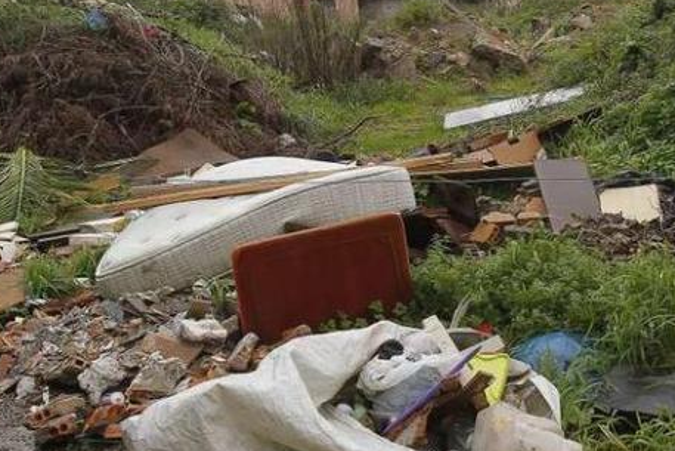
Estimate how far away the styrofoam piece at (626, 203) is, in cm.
548.8
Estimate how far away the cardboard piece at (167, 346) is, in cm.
411.3
